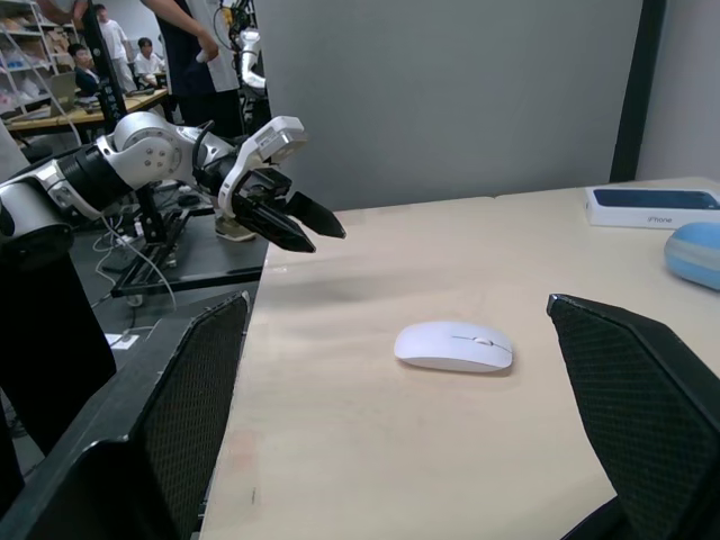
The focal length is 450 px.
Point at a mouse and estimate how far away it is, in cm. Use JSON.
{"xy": [446, 345], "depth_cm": 40.8}
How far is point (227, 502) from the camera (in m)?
0.293
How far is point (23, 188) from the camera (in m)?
0.397
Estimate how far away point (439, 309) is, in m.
0.480
